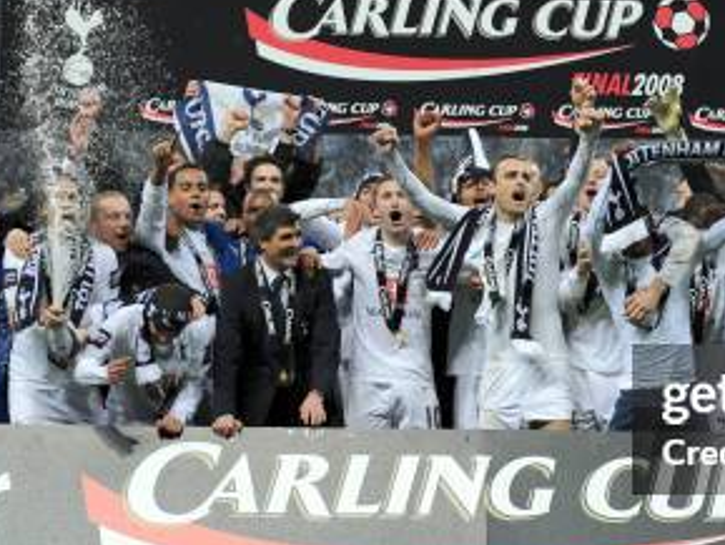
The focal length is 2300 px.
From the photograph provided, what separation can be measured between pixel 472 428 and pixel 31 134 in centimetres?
485

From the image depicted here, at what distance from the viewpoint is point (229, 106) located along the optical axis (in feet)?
42.0

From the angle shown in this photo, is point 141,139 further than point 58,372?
Yes

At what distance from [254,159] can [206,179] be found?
0.91ft

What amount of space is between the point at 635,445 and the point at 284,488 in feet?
4.87

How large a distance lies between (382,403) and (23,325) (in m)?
1.72

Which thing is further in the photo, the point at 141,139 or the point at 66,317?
the point at 141,139

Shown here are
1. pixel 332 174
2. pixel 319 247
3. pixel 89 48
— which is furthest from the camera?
pixel 332 174

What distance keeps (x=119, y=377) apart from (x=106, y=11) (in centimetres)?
521

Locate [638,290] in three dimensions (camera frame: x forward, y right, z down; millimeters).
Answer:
(10305, 1243, 79)

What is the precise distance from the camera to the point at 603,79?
603 inches

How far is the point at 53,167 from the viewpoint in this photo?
489 inches

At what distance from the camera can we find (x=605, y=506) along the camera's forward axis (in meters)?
9.42

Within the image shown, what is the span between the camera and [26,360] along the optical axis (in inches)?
407

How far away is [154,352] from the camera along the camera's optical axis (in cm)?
1008

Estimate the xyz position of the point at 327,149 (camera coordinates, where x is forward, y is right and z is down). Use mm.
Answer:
(41452, -630, -2213)

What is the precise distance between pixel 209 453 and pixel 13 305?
1.26 metres

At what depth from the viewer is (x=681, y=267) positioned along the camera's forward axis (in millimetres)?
10209

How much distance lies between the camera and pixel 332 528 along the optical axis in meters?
9.61

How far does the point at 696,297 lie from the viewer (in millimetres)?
10911

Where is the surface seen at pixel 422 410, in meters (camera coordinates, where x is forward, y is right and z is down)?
(10.78, 0.28, 0.65)

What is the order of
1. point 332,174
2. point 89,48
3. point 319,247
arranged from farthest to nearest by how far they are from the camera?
point 332,174 → point 89,48 → point 319,247

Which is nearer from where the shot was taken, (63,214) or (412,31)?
(63,214)
